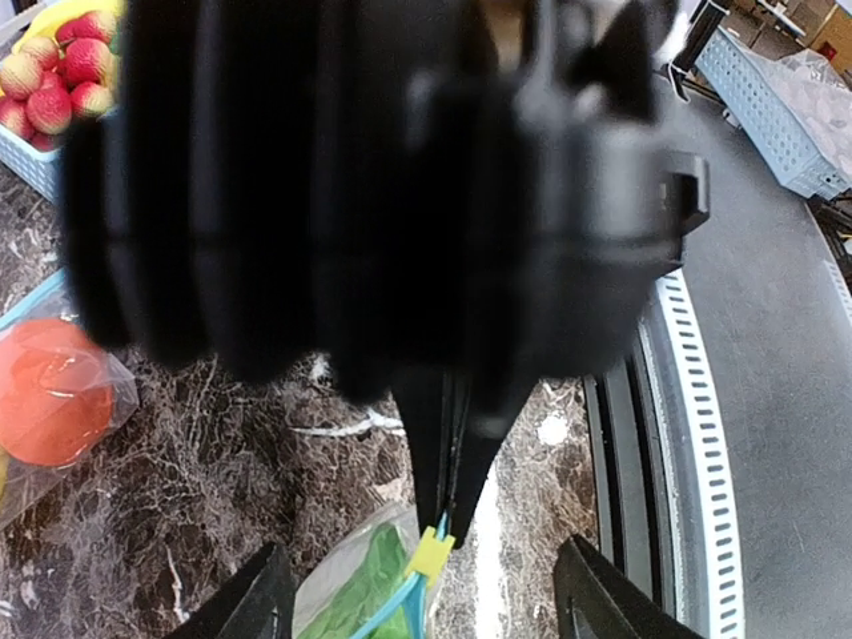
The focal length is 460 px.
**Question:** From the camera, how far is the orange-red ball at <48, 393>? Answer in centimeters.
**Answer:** 15.4 cm

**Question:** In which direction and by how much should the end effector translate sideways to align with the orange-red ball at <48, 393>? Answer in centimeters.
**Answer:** 16.3 cm to the left

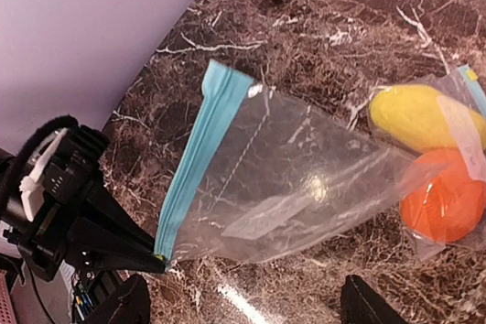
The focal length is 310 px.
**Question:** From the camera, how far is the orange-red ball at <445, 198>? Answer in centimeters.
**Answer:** 18.9 cm

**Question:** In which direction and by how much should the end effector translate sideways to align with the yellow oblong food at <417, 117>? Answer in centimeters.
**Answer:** 14.9 cm to the right

